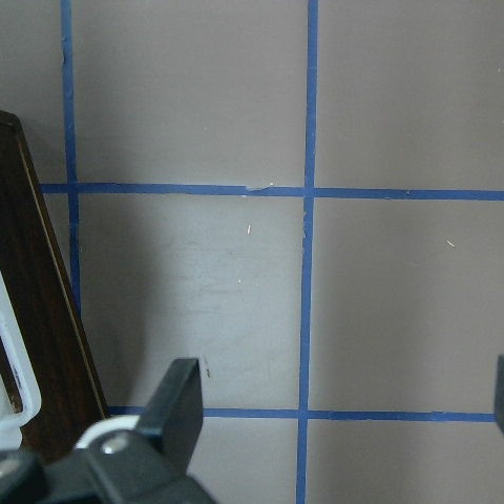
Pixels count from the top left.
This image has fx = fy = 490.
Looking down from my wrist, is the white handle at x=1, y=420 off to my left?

yes

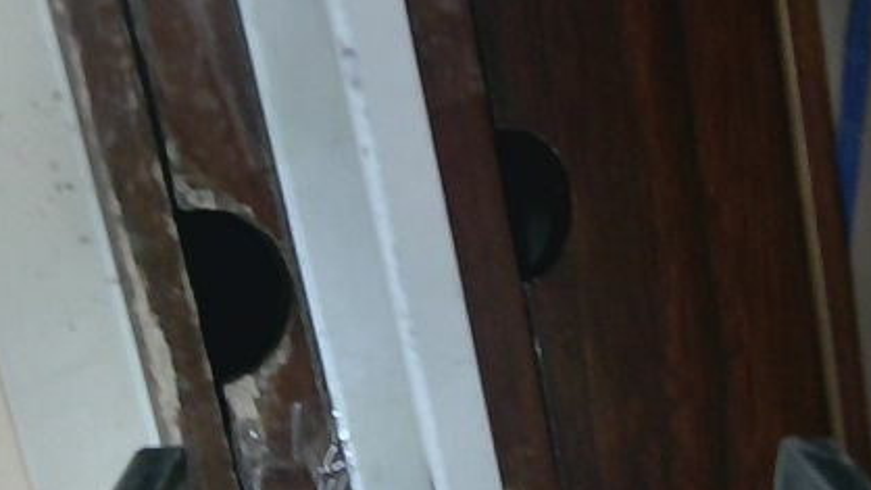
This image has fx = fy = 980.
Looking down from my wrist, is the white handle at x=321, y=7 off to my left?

yes

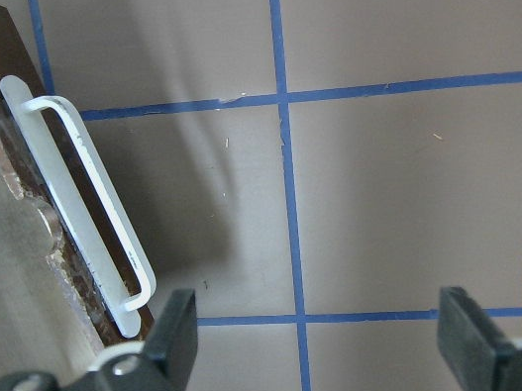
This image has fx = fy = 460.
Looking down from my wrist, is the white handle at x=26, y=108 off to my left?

yes

